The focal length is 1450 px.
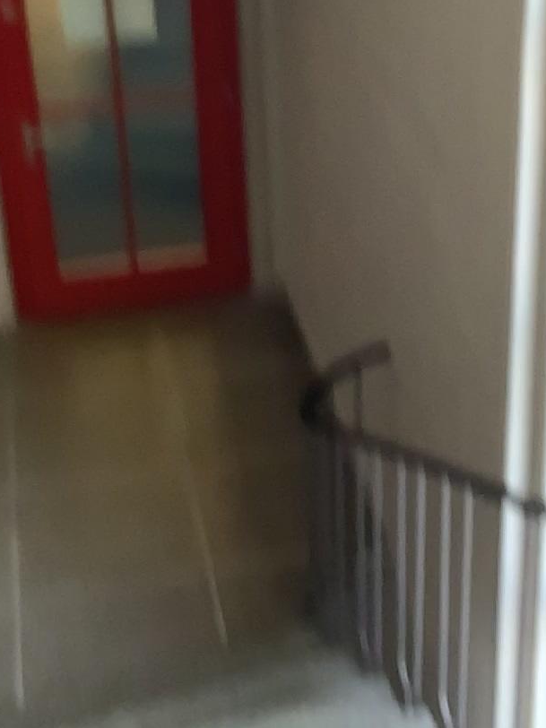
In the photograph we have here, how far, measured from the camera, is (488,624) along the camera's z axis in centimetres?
366

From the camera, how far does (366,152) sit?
4.88 m

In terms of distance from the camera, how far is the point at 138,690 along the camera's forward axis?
478 centimetres

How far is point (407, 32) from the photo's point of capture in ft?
14.0
